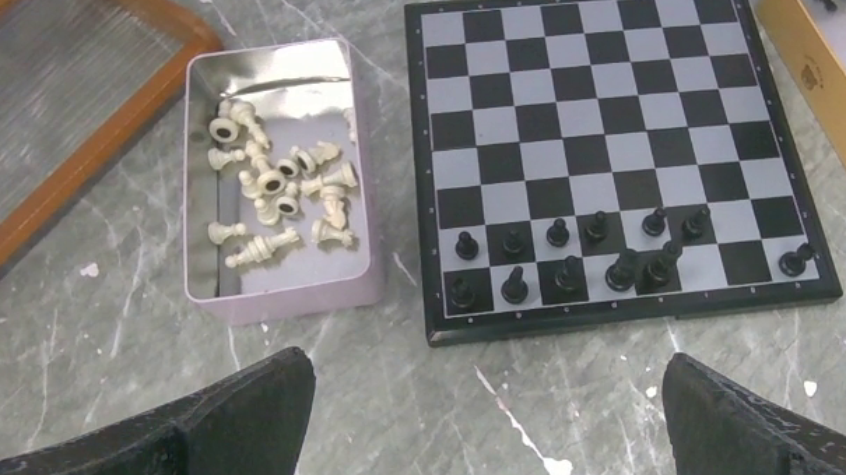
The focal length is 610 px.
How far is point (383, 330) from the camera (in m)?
0.41
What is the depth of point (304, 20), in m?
0.50
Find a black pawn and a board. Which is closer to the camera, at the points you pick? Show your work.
Black pawn: at (513, 289), depth ≈ 39.3 cm
Board: at (596, 98), depth ≈ 45.7 cm
Comparison: 39.3 < 45.7
Closer to the camera: black pawn
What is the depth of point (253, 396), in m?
0.12
